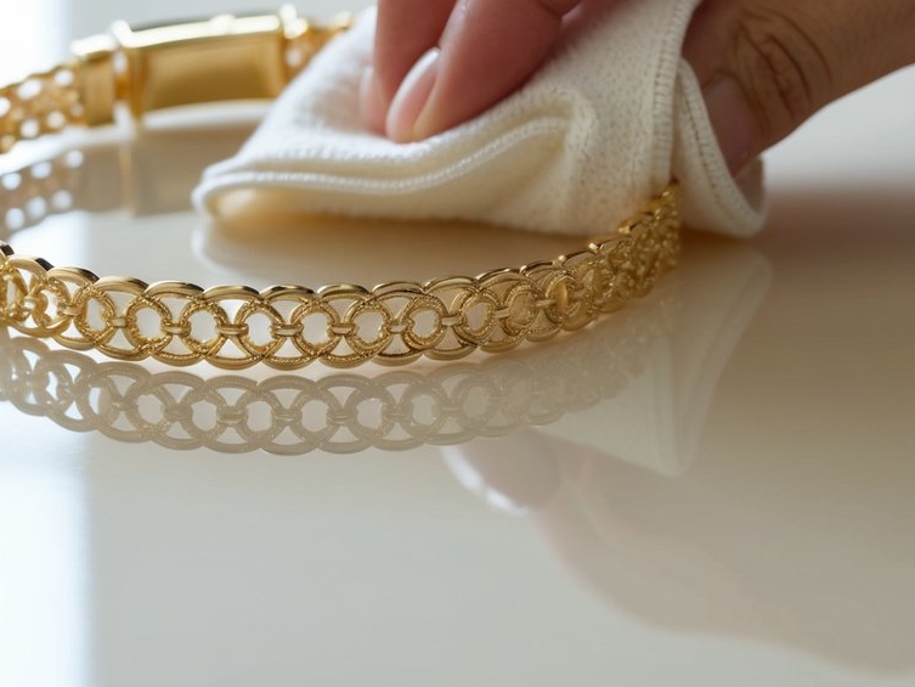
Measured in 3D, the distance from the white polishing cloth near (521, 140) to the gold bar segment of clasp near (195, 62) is 5.6 cm.
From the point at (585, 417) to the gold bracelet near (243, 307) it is 2.9 cm.
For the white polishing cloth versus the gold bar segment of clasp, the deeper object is the gold bar segment of clasp.
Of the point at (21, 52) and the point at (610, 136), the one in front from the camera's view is the point at (610, 136).
